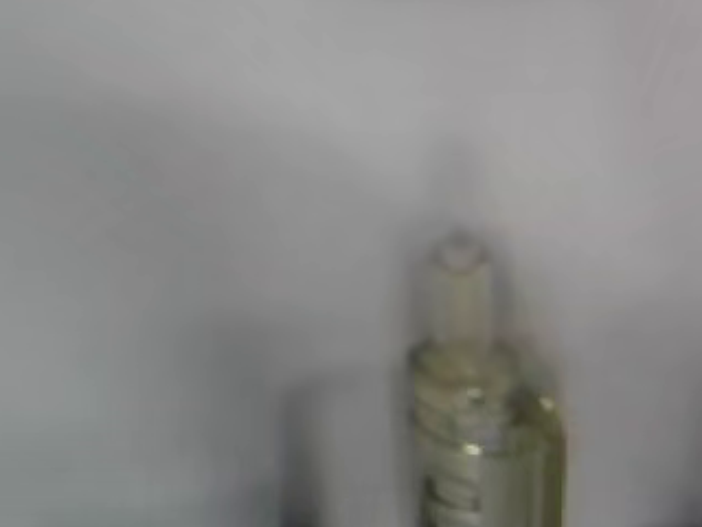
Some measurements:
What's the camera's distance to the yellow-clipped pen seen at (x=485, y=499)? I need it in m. 0.104 meters.
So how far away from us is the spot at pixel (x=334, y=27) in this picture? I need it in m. 0.095 meters.
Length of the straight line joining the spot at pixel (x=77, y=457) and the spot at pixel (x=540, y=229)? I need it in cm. 5.3 centimeters.
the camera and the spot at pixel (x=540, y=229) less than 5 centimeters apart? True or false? False.
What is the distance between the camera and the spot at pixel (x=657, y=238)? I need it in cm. 9.9 centimeters.
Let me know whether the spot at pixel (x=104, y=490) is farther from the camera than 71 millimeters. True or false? True.
